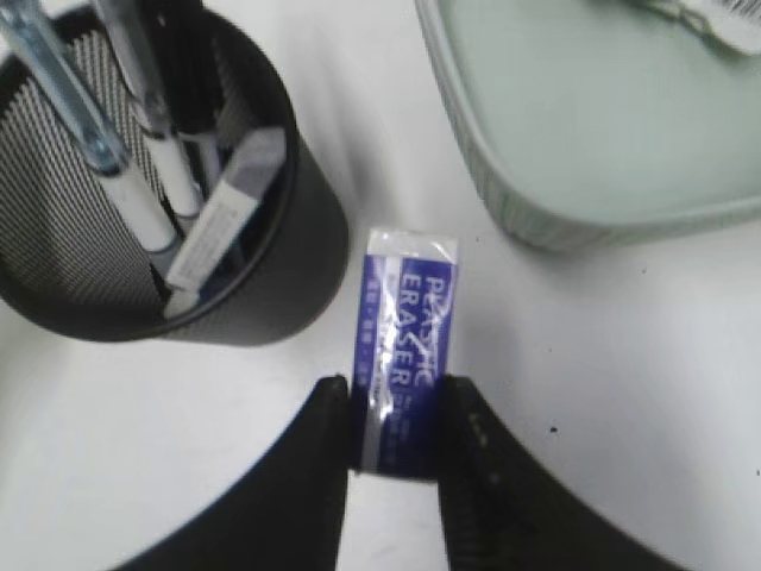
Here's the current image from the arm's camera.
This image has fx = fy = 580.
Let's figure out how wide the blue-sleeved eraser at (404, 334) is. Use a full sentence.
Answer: A gripper closing on the blue-sleeved eraser at (404, 334) needs an opening of about 19 mm.
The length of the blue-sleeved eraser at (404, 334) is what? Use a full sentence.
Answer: The estimate for the length of the blue-sleeved eraser at (404, 334) is 49 mm.
